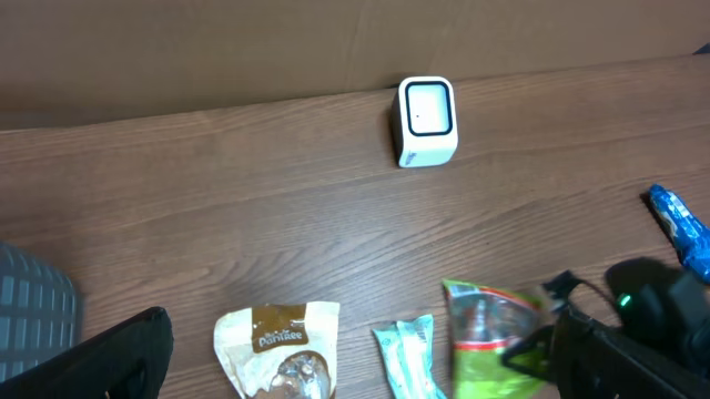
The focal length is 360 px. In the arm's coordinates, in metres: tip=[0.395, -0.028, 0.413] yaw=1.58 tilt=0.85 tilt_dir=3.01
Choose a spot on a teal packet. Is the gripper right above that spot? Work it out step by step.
Teal packet: pixel (405, 339)
Where the gripper would land: (304, 341)
Offset right in the image ≈ 0.135 m
Offset up in the image ≈ 0.004 m
Image right, in the arm's axes = (cos(yaw), sin(yaw)) = (cos(1.58), sin(1.58)) = (-0.009, 1.000)
Image up, in the arm's axes = (-sin(yaw), cos(yaw)) = (-1.000, -0.009)
Move = offset right × image right + offset up × image up = 0.135 × (-0.009, 1.000) + 0.004 × (-1.000, -0.009) = (-0.005, 0.135) m
New position = tip + move = (0.395, -0.028) + (-0.005, 0.135) = (0.390, 0.107) m
Length of the move = √((-0.005)² + 0.135²) = 0.135 m
Lined up (within 0.02 m)? 0.135 ≥ 0.02, so no
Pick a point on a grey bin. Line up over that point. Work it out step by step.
Grey bin: pixel (40, 299)
Where the gripper would land: (304, 341)
Offset right in the image ≈ -0.270 m
Offset up in the image ≈ 0.033 m
Image right, in the arm's axes = (cos(yaw), sin(yaw)) = (cos(1.58), sin(1.58)) = (-0.009, 1.000)
Image up, in the arm's axes = (-sin(yaw), cos(yaw)) = (-1.000, -0.009)
Move = offset right × image right + offset up × image up = -0.270 × (-0.009, 1.000) + 0.033 × (-1.000, -0.009) = (-0.031, -0.270) m
New position = tip + move = (0.395, -0.028) + (-0.031, -0.270) = (0.364, -0.298) m
Length of the move = √((-0.031)² + (-0.270)²) = 0.272 m
Lined up already (within 0.02 m)? 0.272 ≥ 0.02, so no
